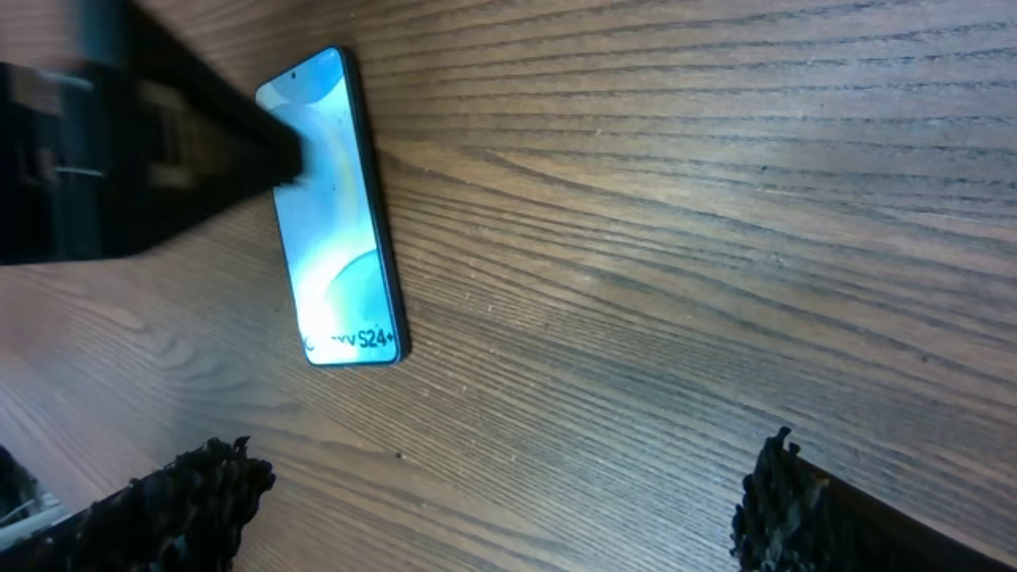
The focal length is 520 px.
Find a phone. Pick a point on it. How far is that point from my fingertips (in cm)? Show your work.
Where the fingertips would meet: pixel (502, 473), depth ≈ 9.5 cm
Phone: pixel (329, 208), depth ≈ 26.5 cm
Ahead = object depth − fingertip depth = 26.5 − 9.5 = 17.0 cm
Right of the fingertips ≈ -8.9 cm
Down from the fingertips ≈ -7.3 cm
Total distance = √(ahead² + right² + down²) = √(17.0² + (-8.9)² + (-7.3)²) = 20.5 cm
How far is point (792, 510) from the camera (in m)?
0.082
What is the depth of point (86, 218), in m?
0.124
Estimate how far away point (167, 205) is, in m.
0.135
